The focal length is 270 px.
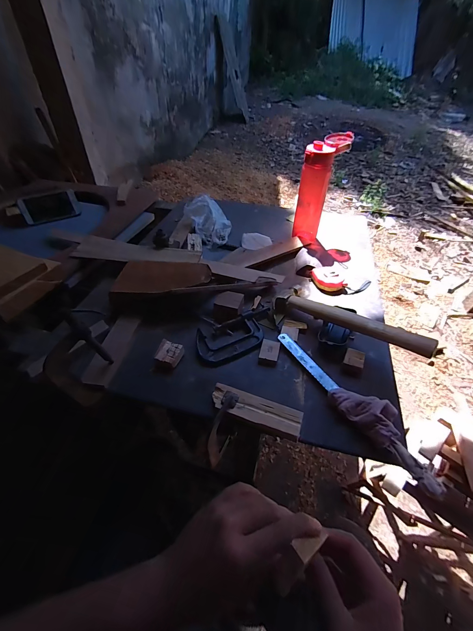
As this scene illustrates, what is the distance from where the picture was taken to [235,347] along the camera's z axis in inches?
19.89

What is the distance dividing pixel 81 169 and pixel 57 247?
0.776 metres

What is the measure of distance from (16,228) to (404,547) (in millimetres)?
1581

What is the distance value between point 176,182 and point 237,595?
2412 millimetres

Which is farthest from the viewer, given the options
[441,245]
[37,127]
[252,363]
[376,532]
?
[441,245]

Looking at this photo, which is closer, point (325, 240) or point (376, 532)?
point (325, 240)

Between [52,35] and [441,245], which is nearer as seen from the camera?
[52,35]

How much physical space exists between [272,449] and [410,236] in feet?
7.093

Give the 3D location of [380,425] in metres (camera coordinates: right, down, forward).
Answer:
(0.202, 0.154, 0.379)

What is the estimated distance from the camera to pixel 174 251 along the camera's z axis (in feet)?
2.208

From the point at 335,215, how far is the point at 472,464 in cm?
75.3

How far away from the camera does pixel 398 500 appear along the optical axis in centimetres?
98.7

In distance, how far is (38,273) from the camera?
549 millimetres

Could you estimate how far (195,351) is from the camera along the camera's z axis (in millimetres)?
490

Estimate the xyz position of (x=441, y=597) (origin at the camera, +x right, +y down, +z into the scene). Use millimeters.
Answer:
(619, 850, 818)

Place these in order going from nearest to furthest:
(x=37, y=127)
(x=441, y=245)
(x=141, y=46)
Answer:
1. (x=37, y=127)
2. (x=141, y=46)
3. (x=441, y=245)

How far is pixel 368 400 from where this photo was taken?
409 mm

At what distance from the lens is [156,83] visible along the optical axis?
81.76 inches

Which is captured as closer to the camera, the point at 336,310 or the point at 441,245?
the point at 336,310

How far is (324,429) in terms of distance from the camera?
0.416m

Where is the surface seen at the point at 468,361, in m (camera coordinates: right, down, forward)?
(1.230, 0.244, 1.437)

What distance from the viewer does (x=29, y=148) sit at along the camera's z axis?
3.984 feet

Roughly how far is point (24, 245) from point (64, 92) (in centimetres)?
68.1
